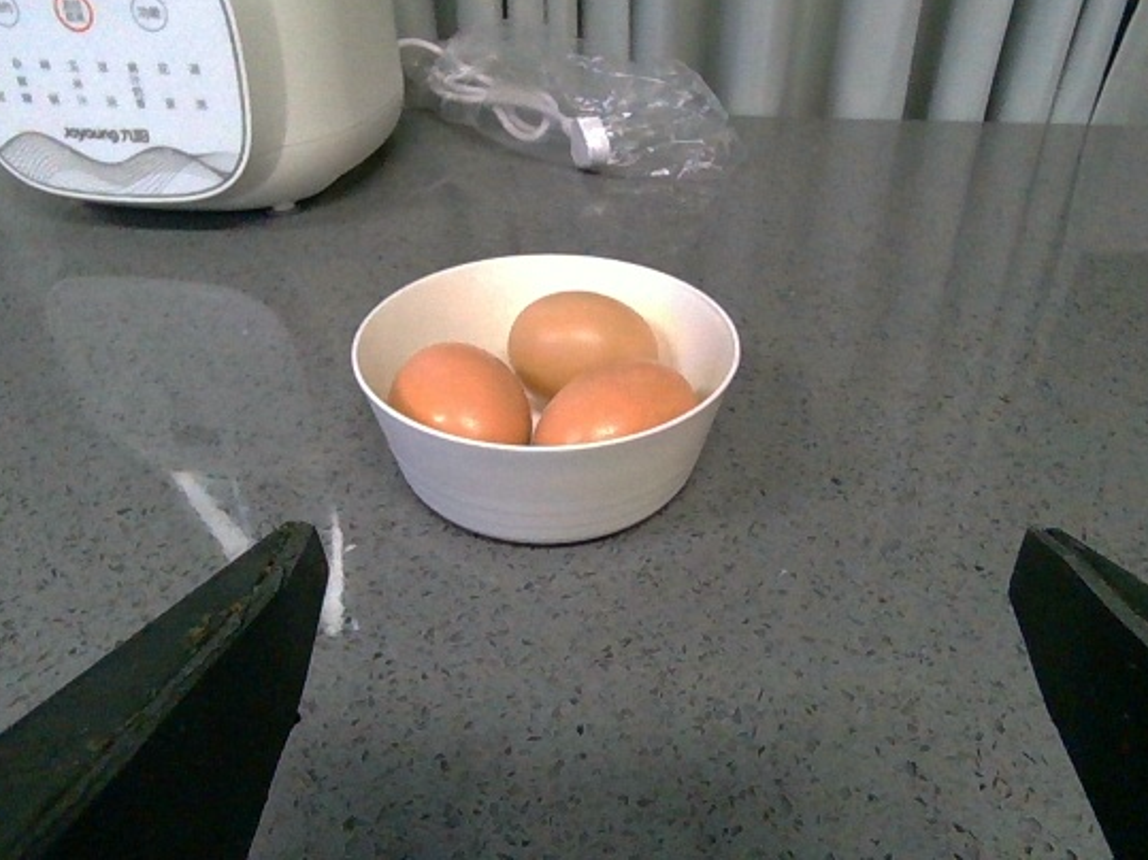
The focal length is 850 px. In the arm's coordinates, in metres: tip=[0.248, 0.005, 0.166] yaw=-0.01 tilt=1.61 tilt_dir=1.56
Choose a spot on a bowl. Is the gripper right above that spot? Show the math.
Bowl: at (437, 456)
Going straight down, the gripper lands: below the image
Error right in the image ≈ -0.049 m
Error up in the image ≈ 0.111 m
Image right, in the arm's axes = (cos(yaw), sin(yaw)) = (cos(-0.01), sin(-0.01)) = (1.000, -0.010)
Image up, in the arm's axes = (-sin(yaw), cos(yaw)) = (0.010, 1.000)
Move = error right × image right + error up × image up = -0.049 × (1.000, -0.010) + 0.111 × (0.010, 1.000) = (-0.048, 0.111) m
New position = tip + move = (0.248, 0.005) + (-0.048, 0.111) = (0.200, 0.116) m
Length of the move = √((-0.048)² + 0.111²) = 0.121 m
Lined up (within 0.02 m)? 0.121 ≥ 0.02, so no
